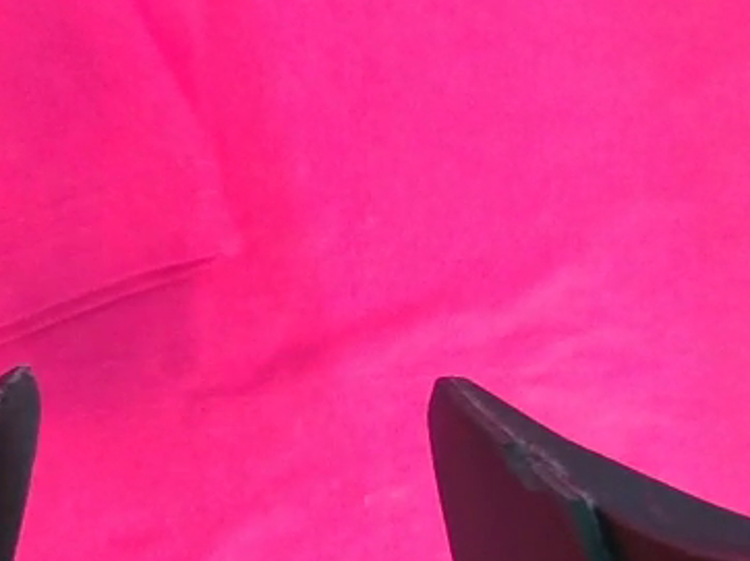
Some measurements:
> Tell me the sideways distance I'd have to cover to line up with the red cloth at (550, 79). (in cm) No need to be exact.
right: 9 centimetres
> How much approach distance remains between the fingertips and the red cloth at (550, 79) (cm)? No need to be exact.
11 centimetres
